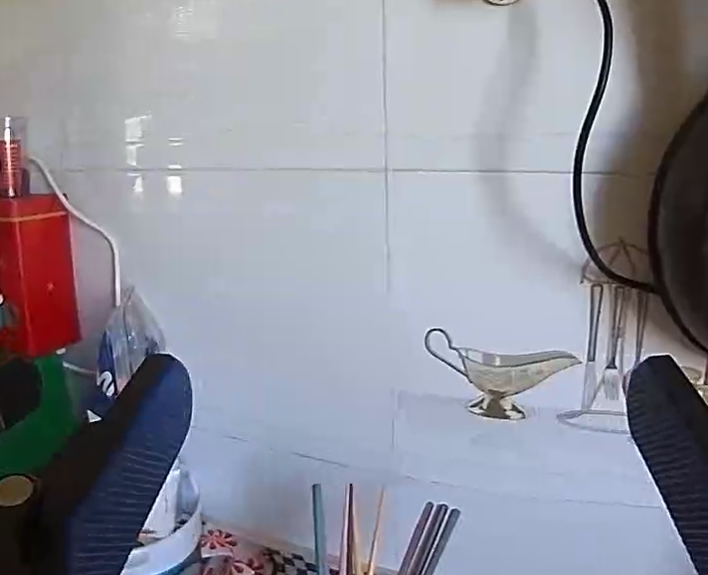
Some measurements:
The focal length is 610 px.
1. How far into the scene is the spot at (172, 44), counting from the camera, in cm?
58.7 centimeters.
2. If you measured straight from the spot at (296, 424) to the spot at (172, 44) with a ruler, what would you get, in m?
0.416 meters.
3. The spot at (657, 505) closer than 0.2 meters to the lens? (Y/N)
N.
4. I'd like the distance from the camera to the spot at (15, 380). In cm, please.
15.9 centimeters.
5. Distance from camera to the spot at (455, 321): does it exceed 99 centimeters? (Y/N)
N.
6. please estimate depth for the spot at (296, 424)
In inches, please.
24.7 inches.
